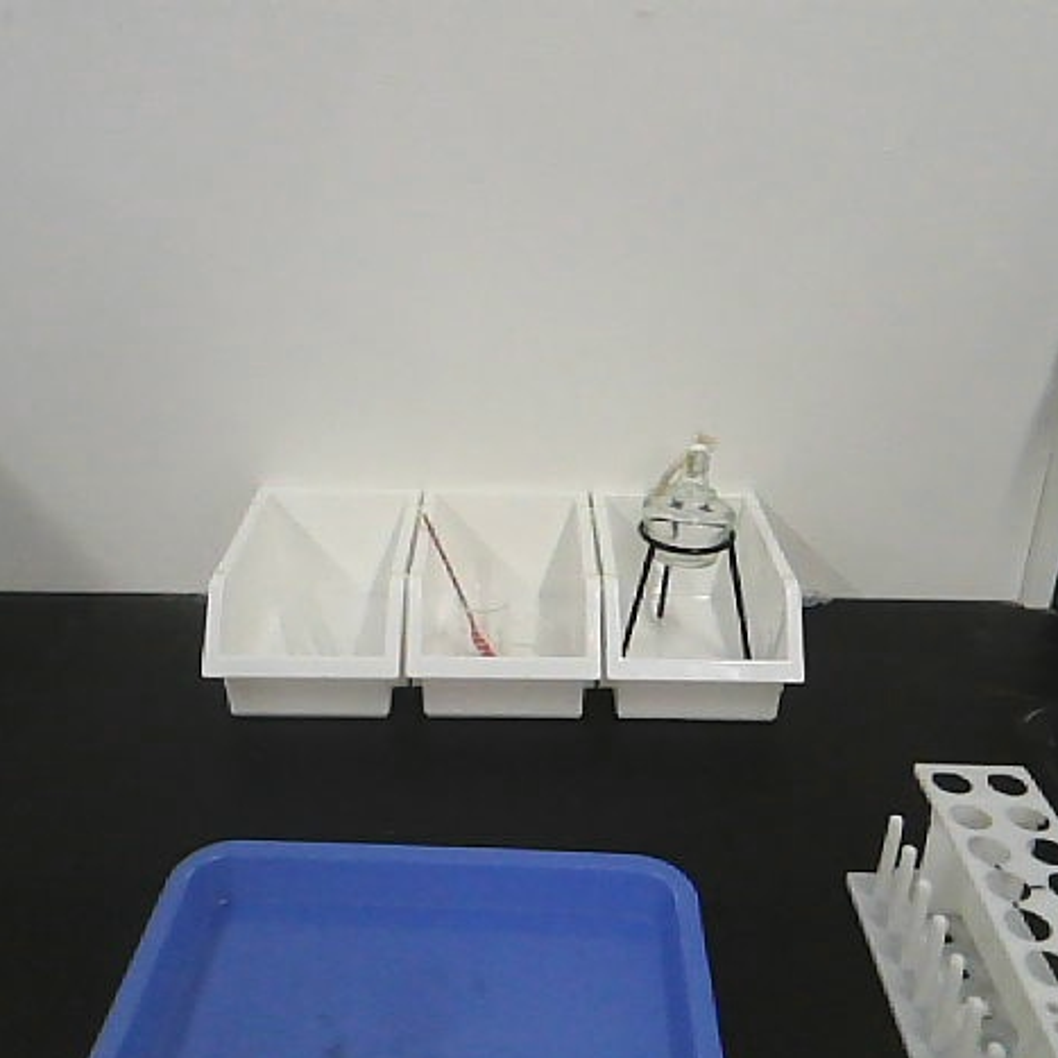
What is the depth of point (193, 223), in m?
0.962
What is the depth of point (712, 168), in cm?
93.5
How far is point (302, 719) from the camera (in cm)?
90.8
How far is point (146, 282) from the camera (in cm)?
98.4
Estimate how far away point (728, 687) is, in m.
0.878
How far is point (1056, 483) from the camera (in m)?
1.033
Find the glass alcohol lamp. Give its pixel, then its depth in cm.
(692, 531), 94.1 cm
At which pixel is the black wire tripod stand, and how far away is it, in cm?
(651, 544), 104.7 cm
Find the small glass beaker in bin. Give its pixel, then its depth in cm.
(485, 612), 104.4 cm
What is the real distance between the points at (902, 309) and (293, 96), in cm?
55.5
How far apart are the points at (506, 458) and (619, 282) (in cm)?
19.2
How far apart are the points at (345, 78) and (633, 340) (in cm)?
32.7
